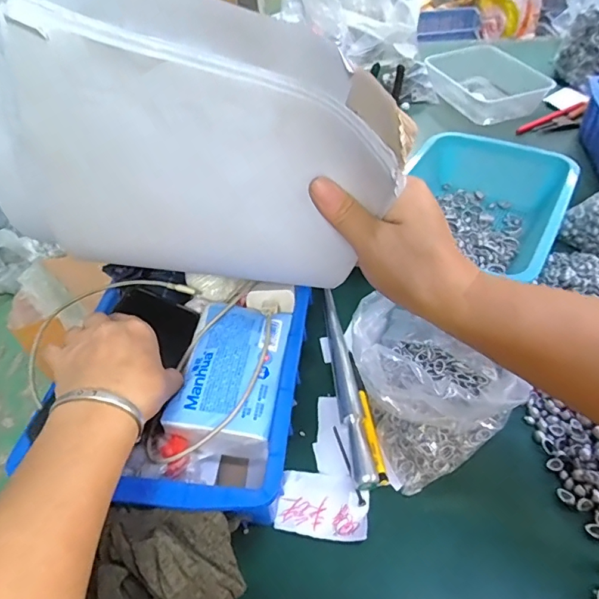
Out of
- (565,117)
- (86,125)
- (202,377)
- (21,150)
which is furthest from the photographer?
(565,117)

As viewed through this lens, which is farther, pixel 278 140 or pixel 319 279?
pixel 319 279

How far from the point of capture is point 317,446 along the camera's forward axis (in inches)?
16.29

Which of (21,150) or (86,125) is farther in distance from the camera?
(21,150)

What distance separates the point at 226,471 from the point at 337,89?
0.304 m

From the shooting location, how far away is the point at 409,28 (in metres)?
0.813

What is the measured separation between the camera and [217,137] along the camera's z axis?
253 mm

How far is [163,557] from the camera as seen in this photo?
0.956 ft

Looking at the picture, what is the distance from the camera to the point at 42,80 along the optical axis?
228 mm

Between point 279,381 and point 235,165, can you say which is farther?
point 279,381

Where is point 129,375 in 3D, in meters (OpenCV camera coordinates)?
(-0.113, 0.051, 0.299)

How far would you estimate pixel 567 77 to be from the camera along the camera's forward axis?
821 mm

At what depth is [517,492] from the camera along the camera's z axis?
14.70 inches

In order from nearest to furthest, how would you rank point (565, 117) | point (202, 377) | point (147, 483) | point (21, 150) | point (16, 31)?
point (16, 31), point (21, 150), point (147, 483), point (202, 377), point (565, 117)

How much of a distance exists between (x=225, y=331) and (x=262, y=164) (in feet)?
0.561

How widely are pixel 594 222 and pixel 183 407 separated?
505mm

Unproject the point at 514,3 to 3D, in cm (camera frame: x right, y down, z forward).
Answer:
(87.4, -120.4, 183.8)

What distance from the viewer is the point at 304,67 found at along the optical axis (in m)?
0.227

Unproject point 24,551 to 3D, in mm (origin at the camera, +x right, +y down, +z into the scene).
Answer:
(-130, 119, 211)

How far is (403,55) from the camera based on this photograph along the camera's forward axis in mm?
830

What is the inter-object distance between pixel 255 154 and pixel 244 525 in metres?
0.293

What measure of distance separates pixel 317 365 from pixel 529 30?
2173mm

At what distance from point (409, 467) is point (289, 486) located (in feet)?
0.342
